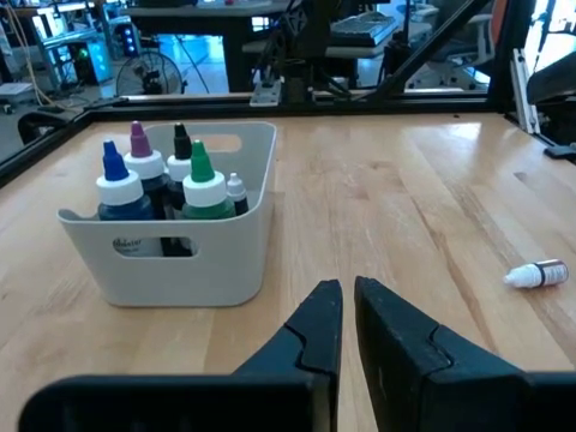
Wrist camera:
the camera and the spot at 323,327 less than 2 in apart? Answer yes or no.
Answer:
no
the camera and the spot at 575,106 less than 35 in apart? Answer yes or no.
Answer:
yes
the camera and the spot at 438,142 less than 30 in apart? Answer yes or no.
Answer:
yes
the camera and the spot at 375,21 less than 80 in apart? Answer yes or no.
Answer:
yes
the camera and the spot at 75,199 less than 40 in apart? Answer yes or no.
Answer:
yes
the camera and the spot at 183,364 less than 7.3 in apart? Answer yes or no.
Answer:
no
